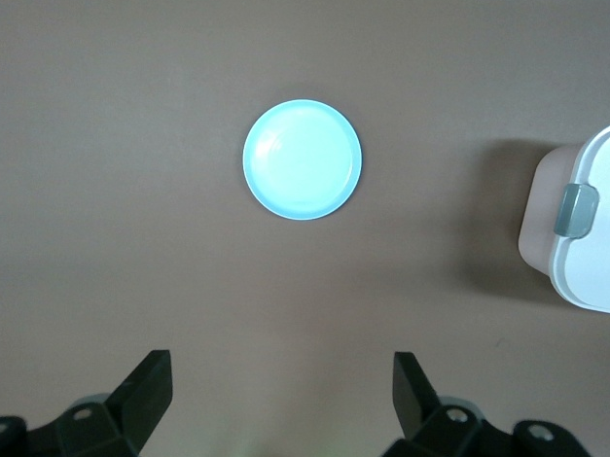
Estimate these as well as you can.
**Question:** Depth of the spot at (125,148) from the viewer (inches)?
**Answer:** Roughly 24.2 in from the viewpoint.

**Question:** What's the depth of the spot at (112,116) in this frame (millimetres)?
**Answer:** The camera is 608 mm from the spot at (112,116).

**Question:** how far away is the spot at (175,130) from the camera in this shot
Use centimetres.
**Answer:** Roughly 60.8 cm from the viewpoint.

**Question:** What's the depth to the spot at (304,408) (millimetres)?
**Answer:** 674 mm, roughly.

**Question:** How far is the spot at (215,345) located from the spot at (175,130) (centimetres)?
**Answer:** It's about 37.1 cm.

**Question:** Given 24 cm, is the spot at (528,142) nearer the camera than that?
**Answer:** no

